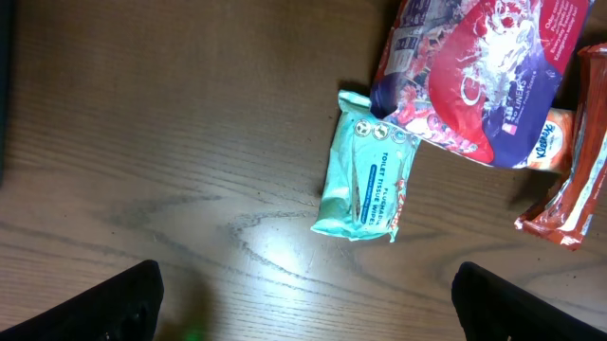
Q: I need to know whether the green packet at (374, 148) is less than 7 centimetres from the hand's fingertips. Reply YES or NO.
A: NO
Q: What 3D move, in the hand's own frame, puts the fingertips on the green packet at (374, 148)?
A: 5.5 centimetres right, 2.0 centimetres down, 15.9 centimetres forward
